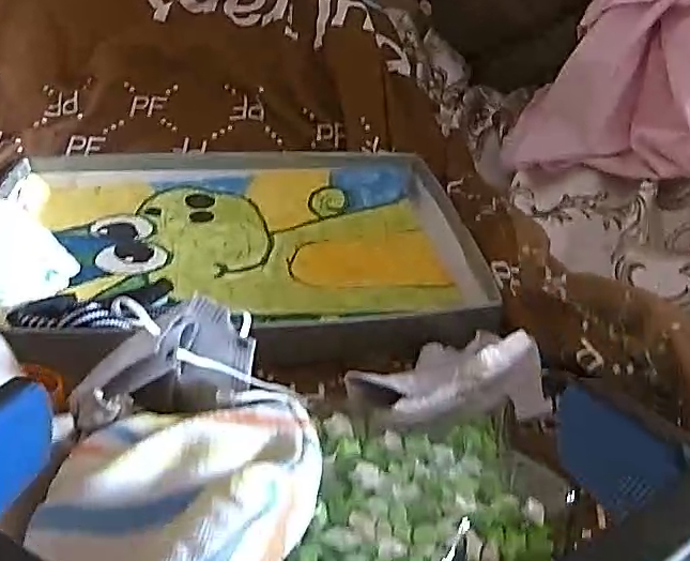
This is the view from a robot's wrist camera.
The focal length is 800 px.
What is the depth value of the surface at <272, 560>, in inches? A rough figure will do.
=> 10 inches
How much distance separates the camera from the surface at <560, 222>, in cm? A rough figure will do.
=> 60 centimetres
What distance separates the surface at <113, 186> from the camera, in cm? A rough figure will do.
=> 67 centimetres
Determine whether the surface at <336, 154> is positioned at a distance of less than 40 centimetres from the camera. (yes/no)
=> no
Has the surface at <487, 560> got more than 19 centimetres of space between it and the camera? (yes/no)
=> yes
